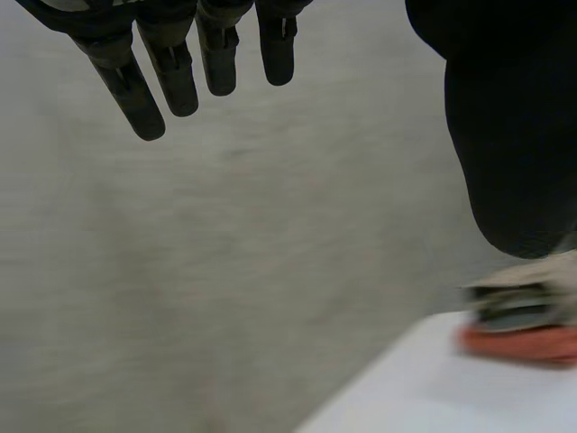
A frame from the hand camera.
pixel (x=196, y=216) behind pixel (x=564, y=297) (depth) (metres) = 0.21
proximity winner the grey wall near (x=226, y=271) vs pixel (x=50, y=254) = pixel (x=50, y=254)
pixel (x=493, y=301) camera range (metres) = 0.60
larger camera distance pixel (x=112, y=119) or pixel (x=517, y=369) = pixel (x=112, y=119)
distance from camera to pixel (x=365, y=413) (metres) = 0.63
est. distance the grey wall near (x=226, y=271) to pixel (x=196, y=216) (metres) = 0.12
